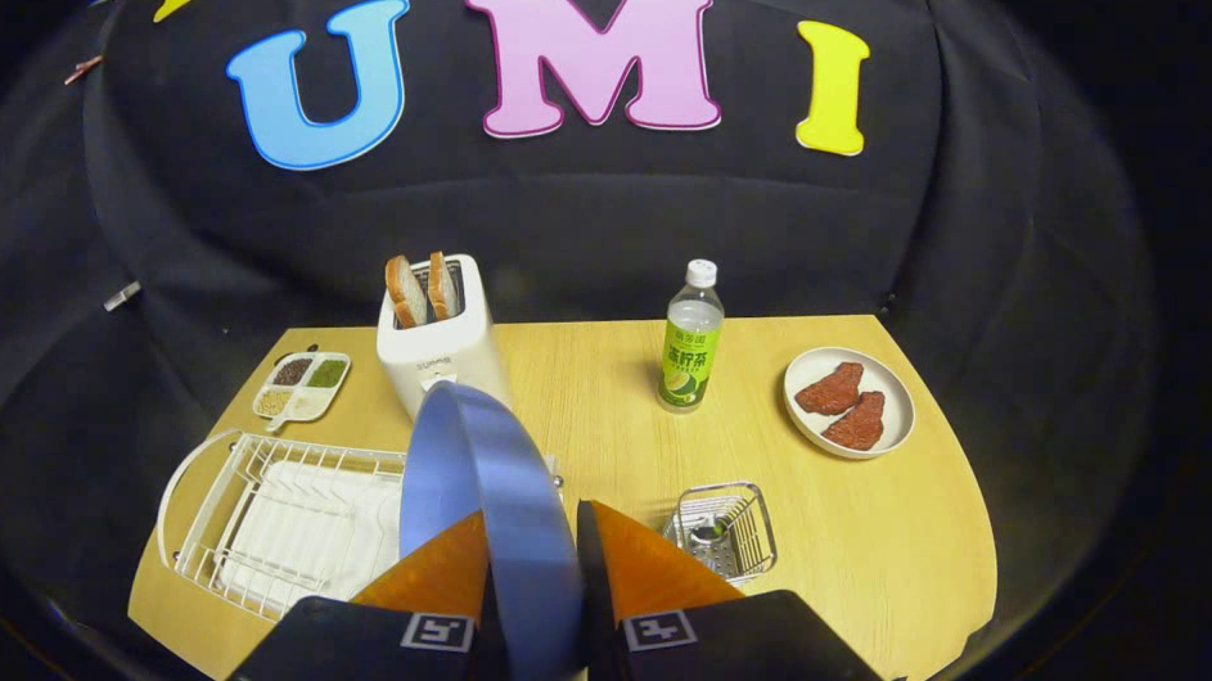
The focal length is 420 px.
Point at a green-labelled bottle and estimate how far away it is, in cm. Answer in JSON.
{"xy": [690, 341], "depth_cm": 42.3}
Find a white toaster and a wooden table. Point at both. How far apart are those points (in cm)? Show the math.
White toaster: pixel (437, 341), depth ≈ 40.5 cm
Wooden table: pixel (873, 527), depth ≈ 31.3 cm
Difference in the image plane ≈ 52.3 cm
Depth difference = 40.5 − 31.3 = 9.2 cm
Total distance = √(difference in the image plane² + depth difference²) = √(52.3² + 9.2²) = 53.1 cm
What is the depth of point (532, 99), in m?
0.490
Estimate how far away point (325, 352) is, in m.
0.660
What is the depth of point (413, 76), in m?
0.451
